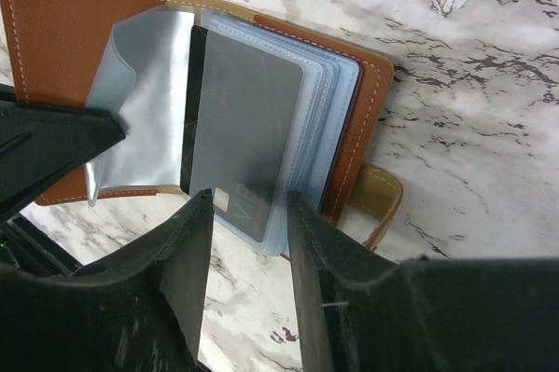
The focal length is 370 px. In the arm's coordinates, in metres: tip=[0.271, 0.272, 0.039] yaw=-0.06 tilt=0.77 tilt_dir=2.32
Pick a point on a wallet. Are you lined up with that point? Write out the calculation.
Wallet: pixel (58, 20)
Going straight down, the gripper lands at: (256, 194)
Error right in the image ≈ -0.064 m
Error up in the image ≈ 0.070 m
Image right, in the arm's axes = (cos(yaw), sin(yaw)) = (cos(-0.06), sin(-0.06)) = (0.998, -0.060)
Image up, in the arm's axes = (-sin(yaw), cos(yaw)) = (0.060, 0.998)
Move = error right × image right + error up × image up = -0.064 × (0.998, -0.060) + 0.070 × (0.060, 0.998) = (-0.060, 0.074) m
New position = tip + move = (0.271, 0.272) + (-0.060, 0.074) = (0.211, 0.346) m
Length of the move = √((-0.060)² + 0.074²) = 0.095 m
Lined up (within 0.02 m)? 0.095 ≥ 0.02, so no
